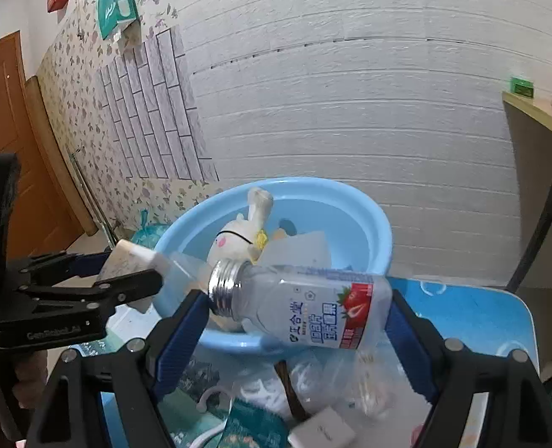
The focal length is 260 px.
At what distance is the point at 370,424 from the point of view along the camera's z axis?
16.1 cm

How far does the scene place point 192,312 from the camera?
98mm

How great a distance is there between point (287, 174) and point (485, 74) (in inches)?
25.14

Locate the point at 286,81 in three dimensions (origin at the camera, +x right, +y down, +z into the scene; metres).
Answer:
(0.022, -0.377, 0.612)

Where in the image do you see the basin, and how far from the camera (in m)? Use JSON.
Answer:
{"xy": [373, 228], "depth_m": 0.247}

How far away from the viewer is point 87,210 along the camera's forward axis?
5.805ft

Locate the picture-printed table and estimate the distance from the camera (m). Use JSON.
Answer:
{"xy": [483, 317], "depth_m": 0.208}

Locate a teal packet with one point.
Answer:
[247, 443]

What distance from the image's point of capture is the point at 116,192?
1.35m

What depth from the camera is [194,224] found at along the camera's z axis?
13.00 inches

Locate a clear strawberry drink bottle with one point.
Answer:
[310,308]

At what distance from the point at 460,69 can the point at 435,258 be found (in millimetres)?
589

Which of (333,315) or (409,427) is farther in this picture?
(409,427)

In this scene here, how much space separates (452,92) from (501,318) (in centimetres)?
51.0

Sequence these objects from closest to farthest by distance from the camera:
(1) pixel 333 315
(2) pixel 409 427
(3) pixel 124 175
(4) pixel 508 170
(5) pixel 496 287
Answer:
(1) pixel 333 315, (2) pixel 409 427, (4) pixel 508 170, (5) pixel 496 287, (3) pixel 124 175

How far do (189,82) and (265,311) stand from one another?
0.84m

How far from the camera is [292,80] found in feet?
1.98

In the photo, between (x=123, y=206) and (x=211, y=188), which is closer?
(x=211, y=188)

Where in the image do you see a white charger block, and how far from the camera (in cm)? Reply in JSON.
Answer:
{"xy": [323, 434], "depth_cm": 14.6}

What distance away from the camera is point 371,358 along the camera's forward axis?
7.77 inches

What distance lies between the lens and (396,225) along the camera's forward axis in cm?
72.9

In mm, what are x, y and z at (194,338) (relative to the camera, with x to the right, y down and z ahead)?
(-34, 47, 95)
